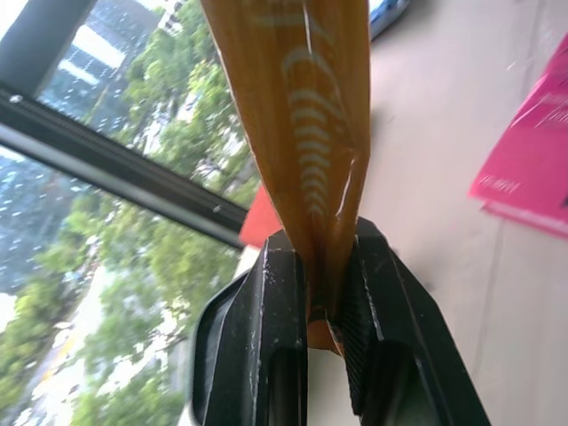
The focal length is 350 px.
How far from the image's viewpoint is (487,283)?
9.06 inches

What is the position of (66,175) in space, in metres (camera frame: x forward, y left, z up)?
(0.838, 0.527, 0.095)

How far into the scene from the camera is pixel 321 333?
84 millimetres

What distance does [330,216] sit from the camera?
0.066m

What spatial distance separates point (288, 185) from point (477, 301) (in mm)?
221

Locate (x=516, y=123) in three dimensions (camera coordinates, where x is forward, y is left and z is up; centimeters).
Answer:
(23.6, -15.9, 6.2)

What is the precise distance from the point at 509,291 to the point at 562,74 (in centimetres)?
14.1

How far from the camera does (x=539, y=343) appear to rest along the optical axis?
0.646ft

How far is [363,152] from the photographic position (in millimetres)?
62

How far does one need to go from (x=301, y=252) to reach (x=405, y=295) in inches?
0.82

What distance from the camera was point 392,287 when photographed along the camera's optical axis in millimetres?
63

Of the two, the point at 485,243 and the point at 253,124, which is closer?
the point at 253,124

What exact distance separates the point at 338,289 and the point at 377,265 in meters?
0.011

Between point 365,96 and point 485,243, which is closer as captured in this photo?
point 365,96

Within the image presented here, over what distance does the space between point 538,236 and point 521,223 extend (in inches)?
0.53

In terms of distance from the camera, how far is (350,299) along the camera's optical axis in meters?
0.068

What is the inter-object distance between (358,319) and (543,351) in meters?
0.195

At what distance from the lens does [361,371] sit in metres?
0.063

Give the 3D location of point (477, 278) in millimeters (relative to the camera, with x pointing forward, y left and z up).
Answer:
(237, -132, -44)

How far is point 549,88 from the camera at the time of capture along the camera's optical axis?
8.75 inches
